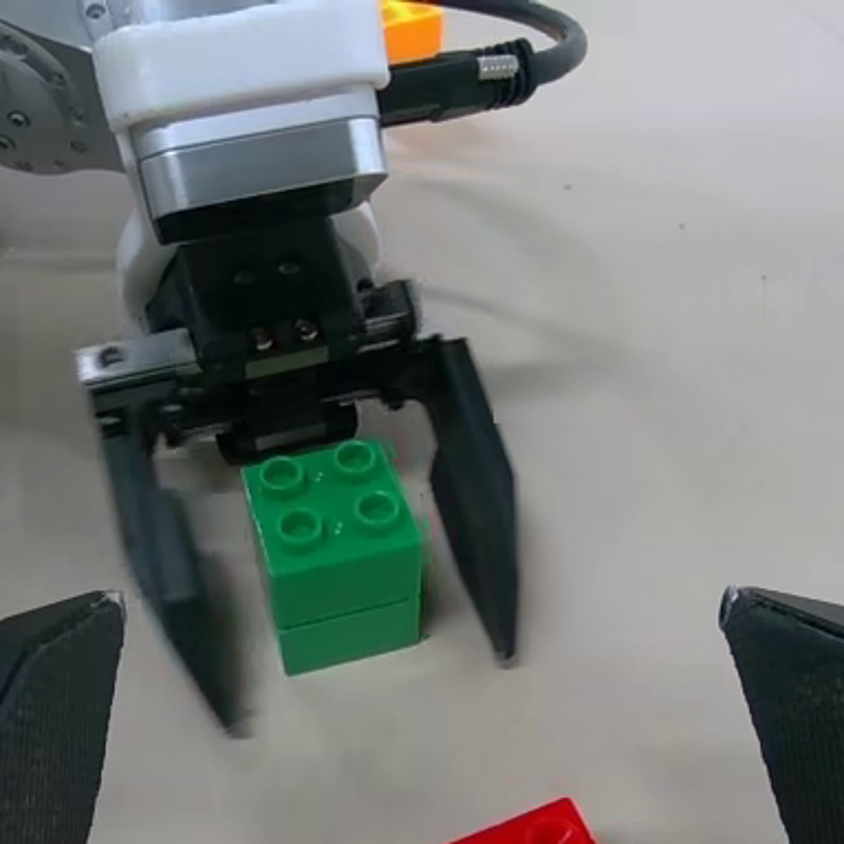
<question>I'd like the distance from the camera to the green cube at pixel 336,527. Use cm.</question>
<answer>Along the camera's viewing axis, the green cube at pixel 336,527 is 17.0 centimetres out.</answer>
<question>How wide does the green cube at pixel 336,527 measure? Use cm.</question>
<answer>To grasp the green cube at pixel 336,527, the gripper must open about 3.0 centimetres.</answer>
